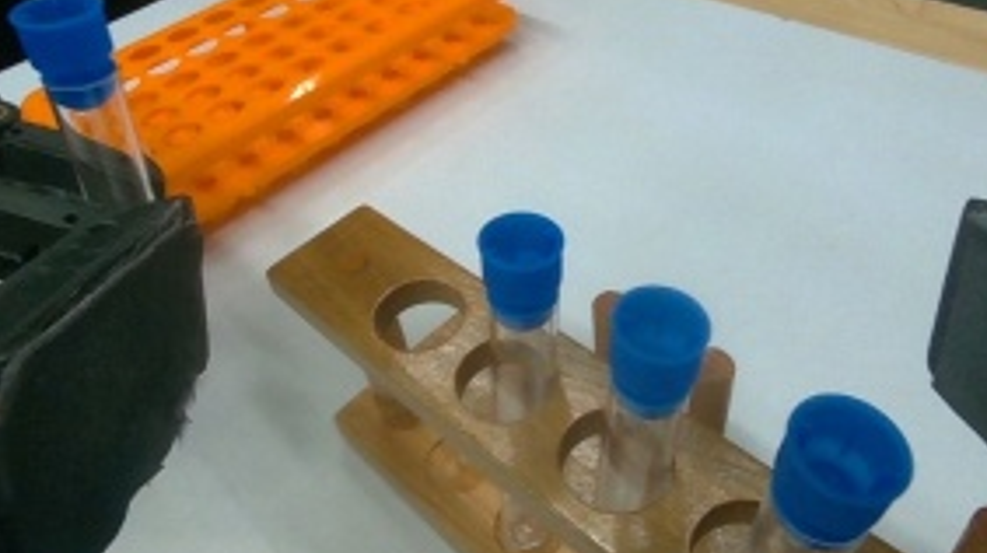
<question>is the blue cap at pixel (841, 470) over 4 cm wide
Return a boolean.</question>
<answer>False</answer>
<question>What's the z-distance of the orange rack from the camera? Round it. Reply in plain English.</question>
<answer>Estimated at 36 cm.</answer>
